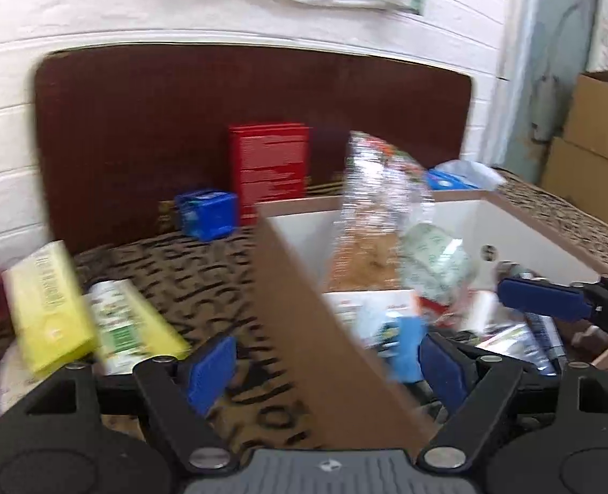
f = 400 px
Operator: Give me the direct distance from the yellow box at column 47, row 307 to the dark brown board at column 130, row 141. Tell me briefly.
Robot: They're about 230 millimetres apart.
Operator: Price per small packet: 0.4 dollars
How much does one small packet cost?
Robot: One small packet costs 0.4 dollars.
Operator: Tell me the distance from the viewpoint to the small blue box at column 205, row 213. Use a full sentence.
Robot: The small blue box at column 205, row 213 sits about 480 millimetres away.
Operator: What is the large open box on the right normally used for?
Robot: Storing or carrying things.
Operator: What margin of depth does the red box at column 269, row 168 have over the yellow box at column 47, row 307? Use a full sentence.
Robot: The red box at column 269, row 168 is farther by 230 millimetres.
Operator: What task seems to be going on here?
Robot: A gripper seems to be moving items into or out of an open box on a bed.
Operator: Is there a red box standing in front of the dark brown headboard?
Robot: Yes, there is.
